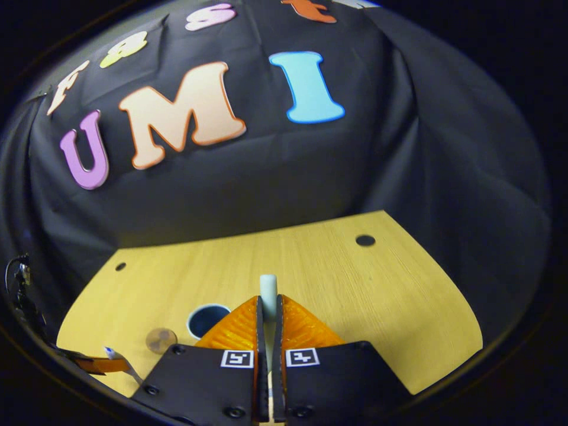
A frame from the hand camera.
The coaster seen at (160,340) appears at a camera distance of 240 millimetres.
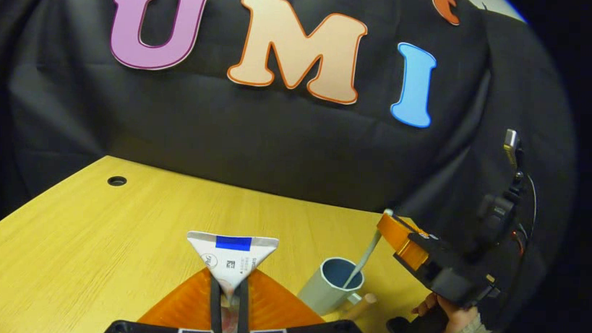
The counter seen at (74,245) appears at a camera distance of 235 millimetres.
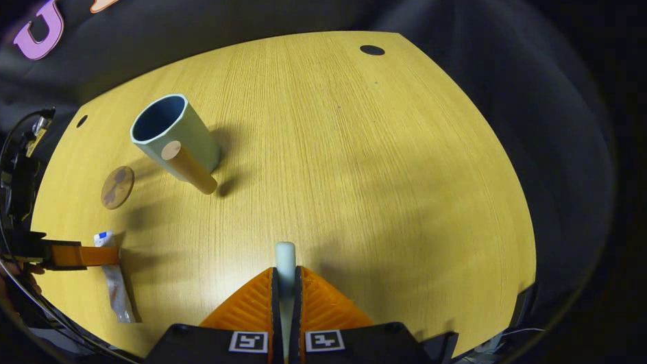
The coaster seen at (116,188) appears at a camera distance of 239 millimetres.
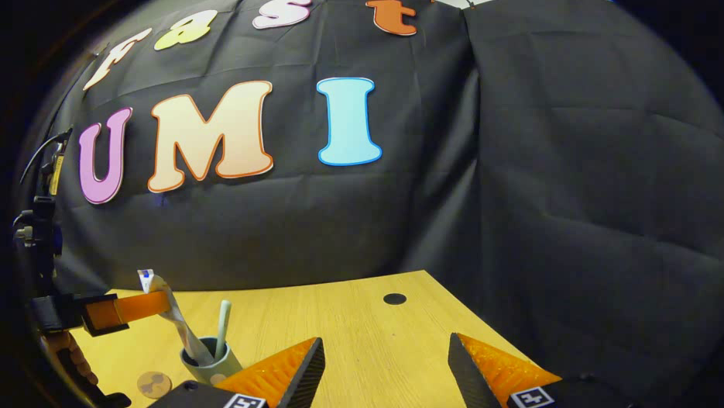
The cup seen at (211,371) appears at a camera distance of 184 millimetres.
